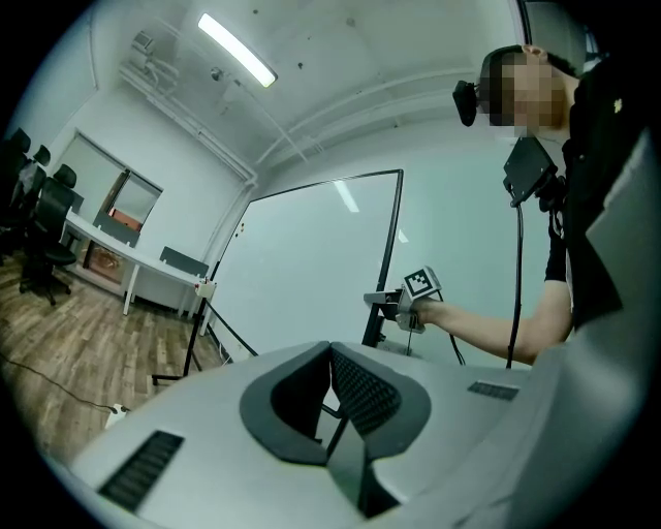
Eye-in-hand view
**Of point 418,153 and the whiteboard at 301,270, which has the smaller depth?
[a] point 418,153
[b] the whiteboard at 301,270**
[b]

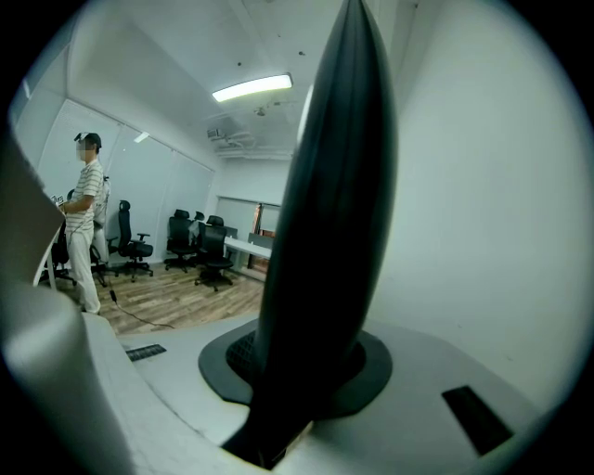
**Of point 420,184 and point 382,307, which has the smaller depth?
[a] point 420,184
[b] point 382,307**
[a]

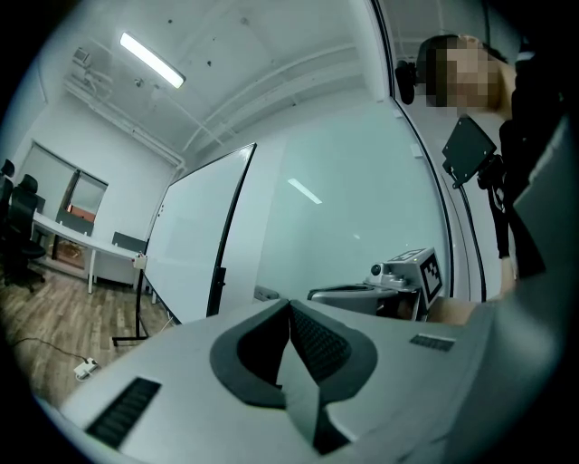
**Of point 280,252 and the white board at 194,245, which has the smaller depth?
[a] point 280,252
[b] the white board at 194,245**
[b]

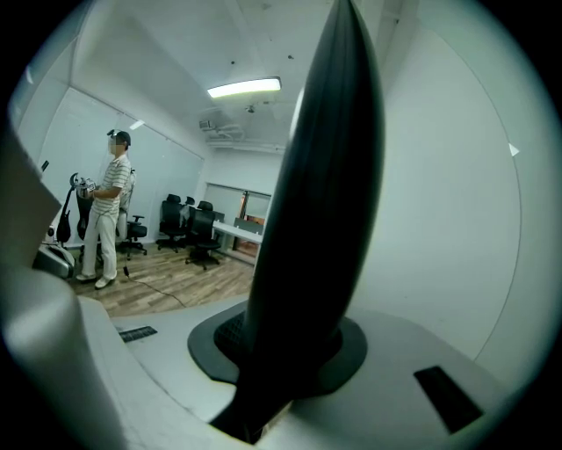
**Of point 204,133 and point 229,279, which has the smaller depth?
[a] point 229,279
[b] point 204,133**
[a]

